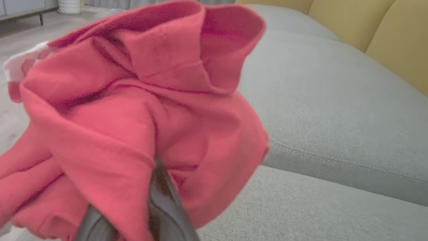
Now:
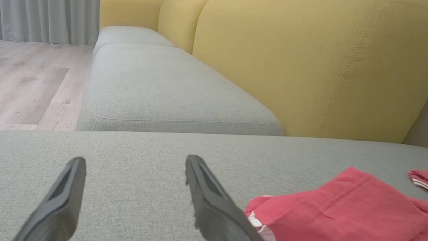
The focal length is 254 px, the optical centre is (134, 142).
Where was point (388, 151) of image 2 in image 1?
out of view
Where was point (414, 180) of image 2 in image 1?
out of view
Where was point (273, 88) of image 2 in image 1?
out of view
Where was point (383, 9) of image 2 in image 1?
out of view
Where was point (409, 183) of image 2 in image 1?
out of view
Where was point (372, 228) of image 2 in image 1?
out of view
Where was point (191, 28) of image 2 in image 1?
[373, 21]
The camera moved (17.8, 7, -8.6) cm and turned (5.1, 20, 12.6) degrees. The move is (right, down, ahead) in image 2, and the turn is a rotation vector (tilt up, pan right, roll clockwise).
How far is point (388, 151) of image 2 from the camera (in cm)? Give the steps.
Match in image 1: out of view, so can't triangulate
Depth by eye ≈ 48.6 cm
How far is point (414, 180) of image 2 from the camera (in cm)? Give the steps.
Match in image 1: out of view, so can't triangulate
Depth by eye ≈ 37.2 cm
